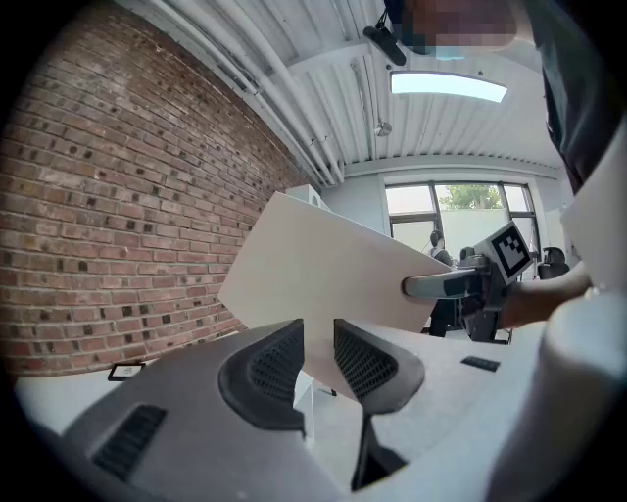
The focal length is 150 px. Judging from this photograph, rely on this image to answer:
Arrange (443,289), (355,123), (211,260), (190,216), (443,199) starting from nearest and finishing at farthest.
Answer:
1. (443,289)
2. (190,216)
3. (211,260)
4. (355,123)
5. (443,199)

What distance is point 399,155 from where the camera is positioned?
216.6 centimetres

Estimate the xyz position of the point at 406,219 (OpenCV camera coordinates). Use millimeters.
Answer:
(1685, -565, 2501)

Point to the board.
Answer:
[323, 285]

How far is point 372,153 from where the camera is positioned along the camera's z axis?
214.6 centimetres

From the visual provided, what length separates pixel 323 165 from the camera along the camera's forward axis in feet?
6.224

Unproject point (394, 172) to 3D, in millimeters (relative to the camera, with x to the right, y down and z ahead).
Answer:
(1406, -1393, 2310)

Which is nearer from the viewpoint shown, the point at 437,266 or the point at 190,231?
the point at 437,266

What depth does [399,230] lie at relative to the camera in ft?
8.371

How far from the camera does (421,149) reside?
6.303 ft

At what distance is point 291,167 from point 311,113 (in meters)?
0.673

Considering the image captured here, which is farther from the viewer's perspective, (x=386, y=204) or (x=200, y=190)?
(x=386, y=204)

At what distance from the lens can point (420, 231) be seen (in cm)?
242.3

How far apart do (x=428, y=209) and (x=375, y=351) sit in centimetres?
324.3

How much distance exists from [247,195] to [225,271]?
57.9 cm

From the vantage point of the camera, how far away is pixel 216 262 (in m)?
0.778

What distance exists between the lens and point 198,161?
63.9cm

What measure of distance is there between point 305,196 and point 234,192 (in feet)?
2.091
